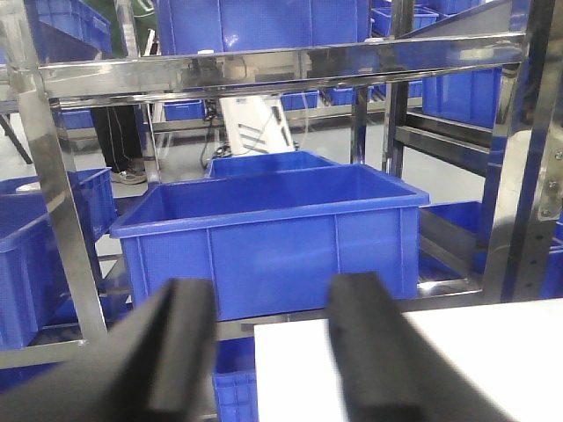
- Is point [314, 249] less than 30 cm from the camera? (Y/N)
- N
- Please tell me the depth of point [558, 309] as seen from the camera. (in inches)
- The depth is 23.0 in.
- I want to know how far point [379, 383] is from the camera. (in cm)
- The depth is 7.4 cm.
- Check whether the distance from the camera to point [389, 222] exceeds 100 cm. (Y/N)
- N
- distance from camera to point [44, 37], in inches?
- 21.2 in or so.
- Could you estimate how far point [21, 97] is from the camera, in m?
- Roughly 0.531 m.
